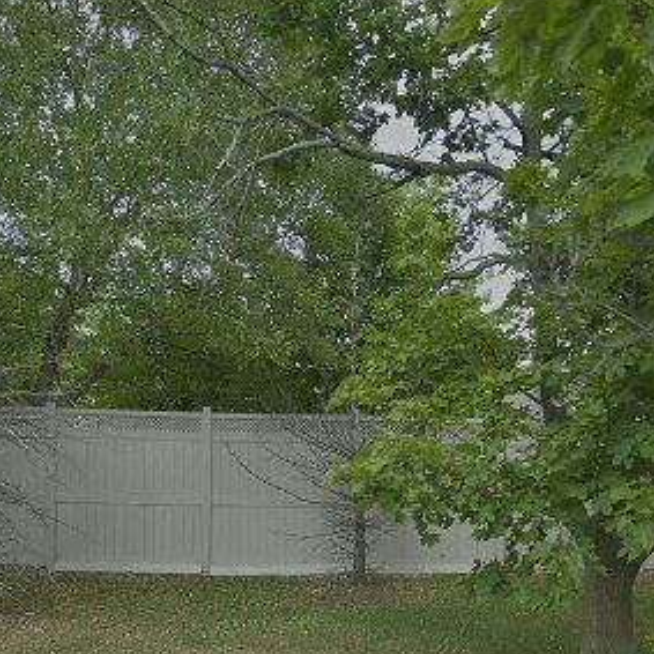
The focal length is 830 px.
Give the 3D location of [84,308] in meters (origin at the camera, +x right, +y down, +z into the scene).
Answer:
(-3.18, -0.16, 11.35)

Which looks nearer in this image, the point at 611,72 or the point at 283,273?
the point at 611,72

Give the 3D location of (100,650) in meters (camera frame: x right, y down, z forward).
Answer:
(-1.87, 2.66, 6.56)

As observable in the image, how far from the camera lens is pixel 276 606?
8.31 metres

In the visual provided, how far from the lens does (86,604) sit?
8.33 metres

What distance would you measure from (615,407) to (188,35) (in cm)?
699

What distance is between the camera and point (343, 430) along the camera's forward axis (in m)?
9.87

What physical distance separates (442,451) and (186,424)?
19.5 ft

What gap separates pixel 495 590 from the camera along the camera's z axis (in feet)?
15.0

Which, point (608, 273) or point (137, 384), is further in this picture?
point (137, 384)

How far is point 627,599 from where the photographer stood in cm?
536

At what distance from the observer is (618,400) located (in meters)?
3.85

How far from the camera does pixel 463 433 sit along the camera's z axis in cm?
473

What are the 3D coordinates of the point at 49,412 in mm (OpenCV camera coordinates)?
(-3123, 1012, 9517)

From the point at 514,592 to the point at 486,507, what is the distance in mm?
504

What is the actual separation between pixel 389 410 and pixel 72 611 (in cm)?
475

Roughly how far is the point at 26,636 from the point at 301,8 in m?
5.48

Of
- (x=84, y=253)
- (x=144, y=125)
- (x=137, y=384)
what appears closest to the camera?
(x=84, y=253)

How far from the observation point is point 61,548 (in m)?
9.73

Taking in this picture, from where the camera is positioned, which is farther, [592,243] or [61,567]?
[61,567]

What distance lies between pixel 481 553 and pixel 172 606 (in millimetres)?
3976

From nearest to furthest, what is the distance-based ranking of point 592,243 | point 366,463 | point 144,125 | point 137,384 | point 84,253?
point 592,243 → point 366,463 → point 84,253 → point 144,125 → point 137,384

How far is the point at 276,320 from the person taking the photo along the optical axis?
10.9 metres
